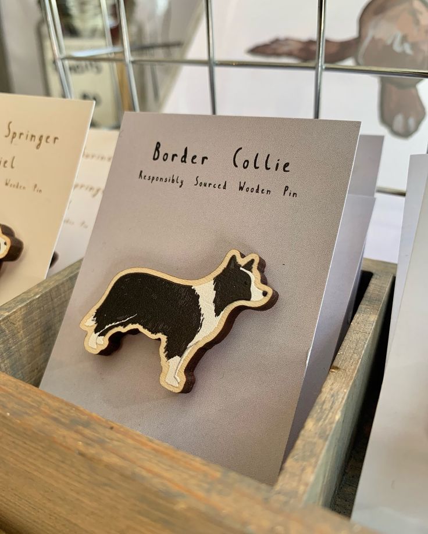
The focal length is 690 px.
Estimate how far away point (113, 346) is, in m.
0.161
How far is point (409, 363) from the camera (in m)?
0.137
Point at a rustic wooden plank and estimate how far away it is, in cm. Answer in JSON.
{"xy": [336, 403], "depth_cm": 13.2}
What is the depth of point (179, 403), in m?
0.155
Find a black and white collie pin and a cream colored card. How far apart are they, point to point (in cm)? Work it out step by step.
Black and white collie pin: at (178, 313), depth ≈ 15.3 cm
Cream colored card: at (189, 238), depth ≈ 16.3 cm
Offset across the image ≈ 1.7 cm
Depth offset = 16.3 - 15.3 = 1.0 cm
Straight-line distance = sqrt(offset across the image^2 + depth offset^2) = sqrt(1.7^2 + 1.0^2) = 2.0 cm
